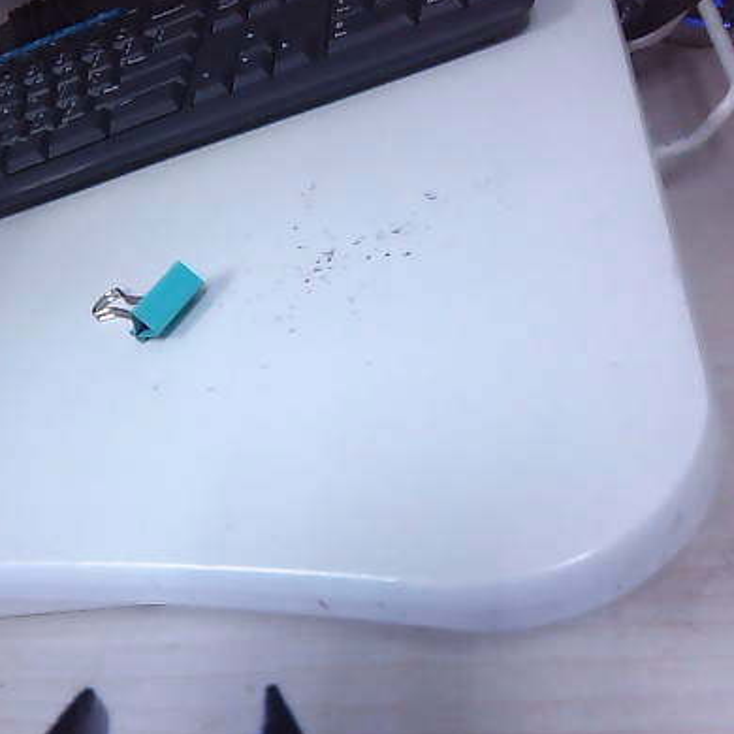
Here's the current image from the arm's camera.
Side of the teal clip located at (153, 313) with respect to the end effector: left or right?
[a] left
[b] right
a
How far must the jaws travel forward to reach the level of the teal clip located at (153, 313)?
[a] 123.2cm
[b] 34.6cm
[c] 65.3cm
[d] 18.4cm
d
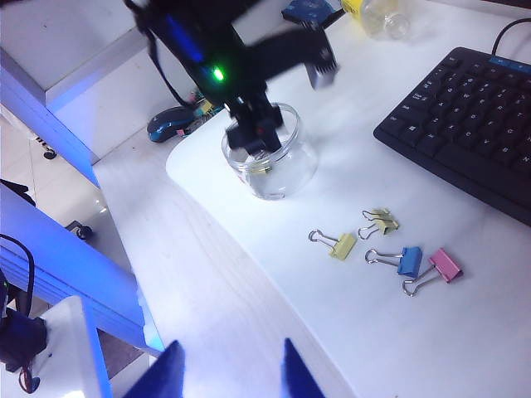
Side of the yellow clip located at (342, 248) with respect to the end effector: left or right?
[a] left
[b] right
b
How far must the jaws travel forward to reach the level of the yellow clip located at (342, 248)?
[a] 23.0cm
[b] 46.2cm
a
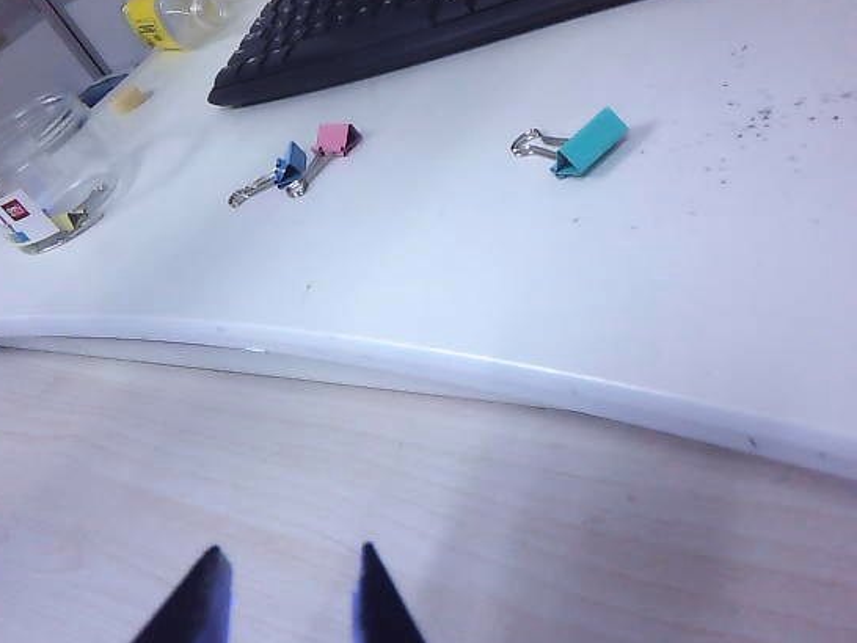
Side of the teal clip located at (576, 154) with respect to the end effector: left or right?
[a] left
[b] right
b
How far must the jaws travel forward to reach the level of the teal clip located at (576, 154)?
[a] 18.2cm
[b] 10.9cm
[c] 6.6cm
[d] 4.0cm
a
